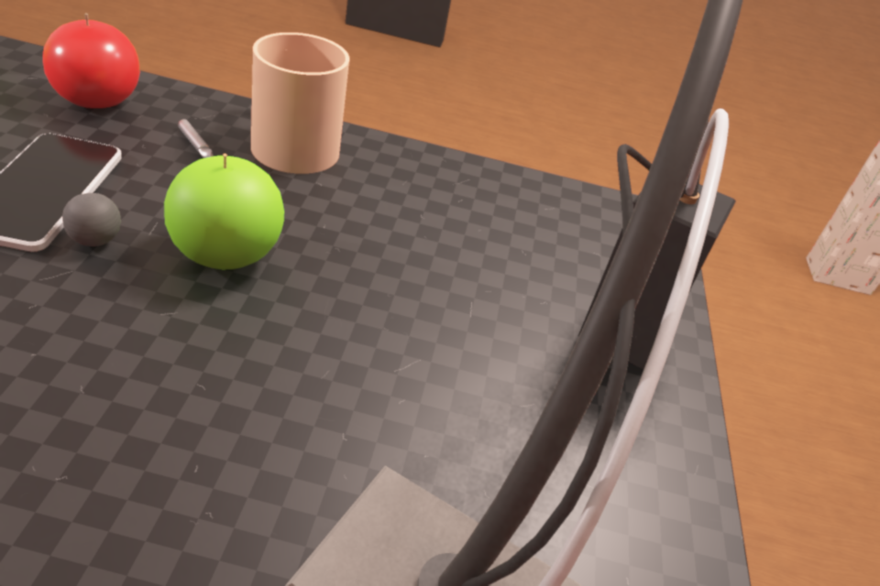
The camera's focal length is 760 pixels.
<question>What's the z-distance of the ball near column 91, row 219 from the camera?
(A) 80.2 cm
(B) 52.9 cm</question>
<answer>B</answer>
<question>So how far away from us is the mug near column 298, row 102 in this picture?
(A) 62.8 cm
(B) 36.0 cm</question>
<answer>A</answer>
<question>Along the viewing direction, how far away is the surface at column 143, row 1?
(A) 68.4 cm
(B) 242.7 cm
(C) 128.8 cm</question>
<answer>B</answer>
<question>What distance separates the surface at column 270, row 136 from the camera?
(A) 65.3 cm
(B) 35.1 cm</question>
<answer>A</answer>
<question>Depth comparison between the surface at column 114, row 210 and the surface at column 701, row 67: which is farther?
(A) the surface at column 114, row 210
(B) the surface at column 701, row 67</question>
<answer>A</answer>
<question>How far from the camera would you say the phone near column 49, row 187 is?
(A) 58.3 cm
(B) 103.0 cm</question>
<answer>A</answer>
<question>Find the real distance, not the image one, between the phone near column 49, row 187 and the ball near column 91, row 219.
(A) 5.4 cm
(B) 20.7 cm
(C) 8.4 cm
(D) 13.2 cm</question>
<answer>C</answer>
